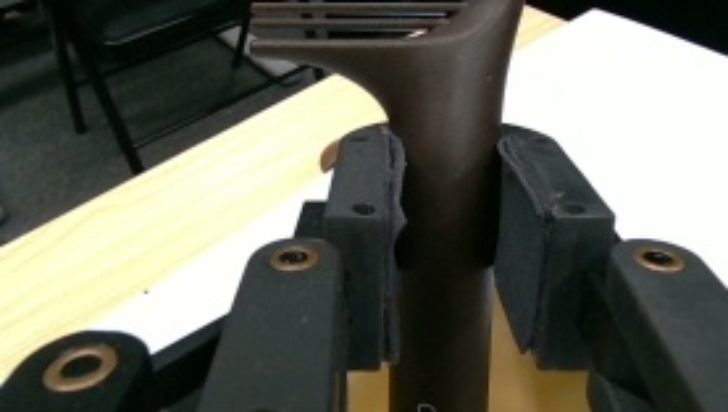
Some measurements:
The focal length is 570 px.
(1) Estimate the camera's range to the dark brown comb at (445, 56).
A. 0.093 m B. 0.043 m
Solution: A.
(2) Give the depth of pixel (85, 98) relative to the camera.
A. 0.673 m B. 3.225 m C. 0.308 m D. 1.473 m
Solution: D.
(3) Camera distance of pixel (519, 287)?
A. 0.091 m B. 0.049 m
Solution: A.
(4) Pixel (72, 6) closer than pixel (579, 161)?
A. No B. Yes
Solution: A.
